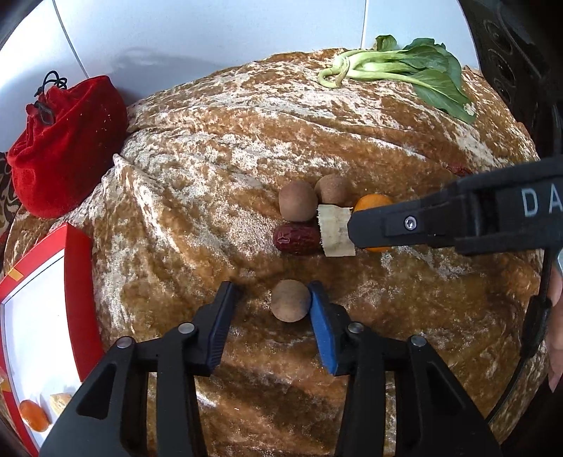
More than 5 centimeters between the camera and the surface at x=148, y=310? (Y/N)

Y.

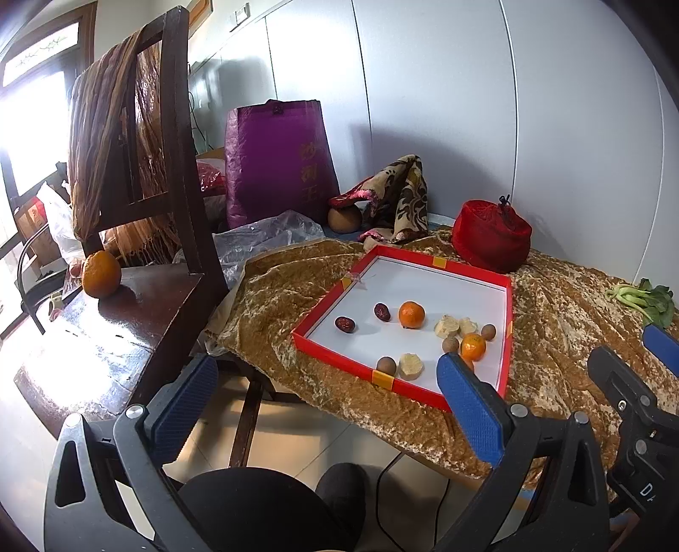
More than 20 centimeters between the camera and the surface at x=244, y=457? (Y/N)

Y.

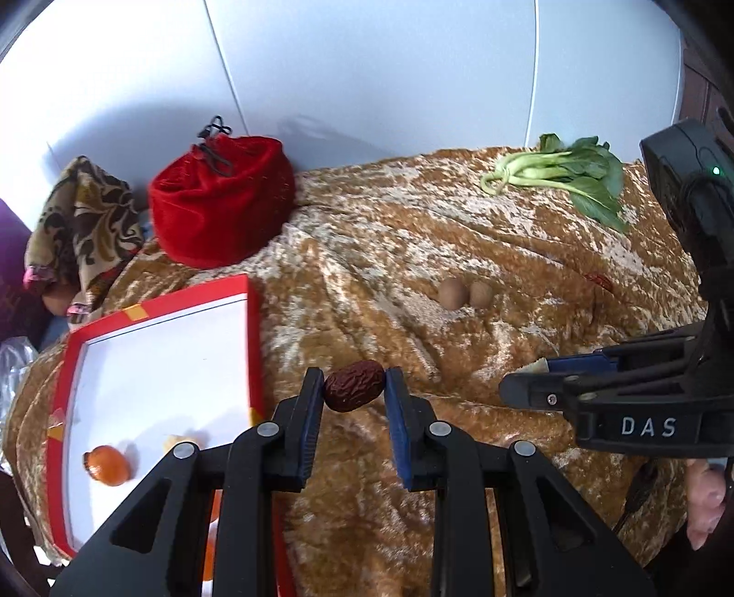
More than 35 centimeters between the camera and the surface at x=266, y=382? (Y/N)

N.

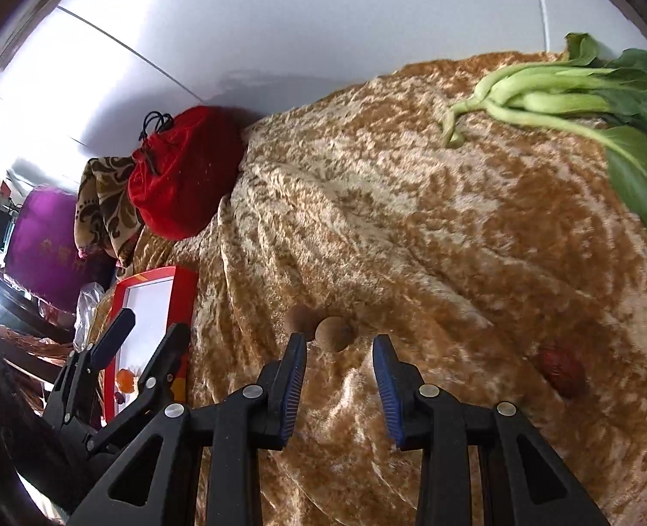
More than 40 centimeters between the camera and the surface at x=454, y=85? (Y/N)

N.

